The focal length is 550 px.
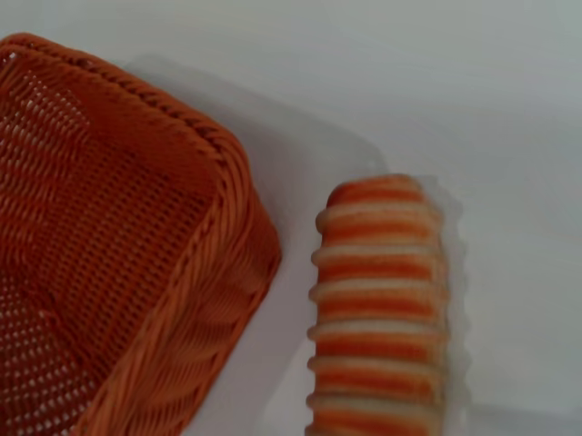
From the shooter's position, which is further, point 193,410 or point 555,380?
point 193,410

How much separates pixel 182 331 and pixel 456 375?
12.0 centimetres

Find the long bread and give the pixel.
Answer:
(382,309)

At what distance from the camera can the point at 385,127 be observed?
0.996 feet

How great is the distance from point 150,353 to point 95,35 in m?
0.382

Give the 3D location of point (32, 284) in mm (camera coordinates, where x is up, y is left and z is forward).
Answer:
(-48, 193, 405)

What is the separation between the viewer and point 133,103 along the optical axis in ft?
0.958

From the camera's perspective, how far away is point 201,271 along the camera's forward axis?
216 millimetres

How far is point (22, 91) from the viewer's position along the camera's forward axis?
15.56 inches

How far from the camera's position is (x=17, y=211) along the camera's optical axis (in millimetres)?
415

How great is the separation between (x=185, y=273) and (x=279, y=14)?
0.231m

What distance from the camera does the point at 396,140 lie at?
29.7 centimetres

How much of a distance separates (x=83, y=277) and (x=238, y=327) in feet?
0.488

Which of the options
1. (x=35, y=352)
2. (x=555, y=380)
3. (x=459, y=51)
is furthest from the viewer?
(x=35, y=352)

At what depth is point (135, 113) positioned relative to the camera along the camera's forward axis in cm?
30.3

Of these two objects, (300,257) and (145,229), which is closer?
(300,257)

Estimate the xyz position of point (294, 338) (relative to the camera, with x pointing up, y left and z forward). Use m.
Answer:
(-0.063, 0.002, 0.291)

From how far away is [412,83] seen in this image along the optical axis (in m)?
0.304
